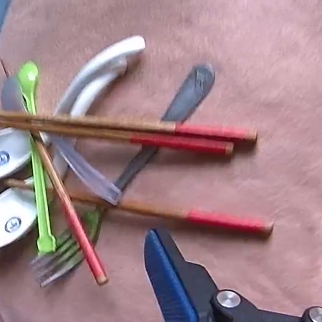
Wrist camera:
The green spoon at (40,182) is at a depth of 21.3 cm.
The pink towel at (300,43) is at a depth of 17.5 cm.
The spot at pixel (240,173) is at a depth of 18.1 cm.
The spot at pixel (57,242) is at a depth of 21.6 cm.
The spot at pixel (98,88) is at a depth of 21.2 cm.
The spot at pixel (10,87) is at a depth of 25.6 cm.
